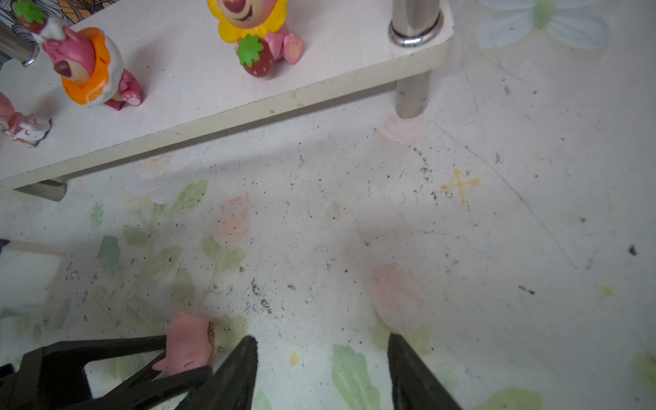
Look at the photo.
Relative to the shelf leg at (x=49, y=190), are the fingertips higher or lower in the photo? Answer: lower
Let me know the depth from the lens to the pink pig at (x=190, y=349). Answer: 17.8 centimetres
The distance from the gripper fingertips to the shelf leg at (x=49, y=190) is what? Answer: 42.2 centimetres
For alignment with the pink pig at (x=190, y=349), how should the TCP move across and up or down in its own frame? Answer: left 10.0 centimetres, down 7.8 centimetres
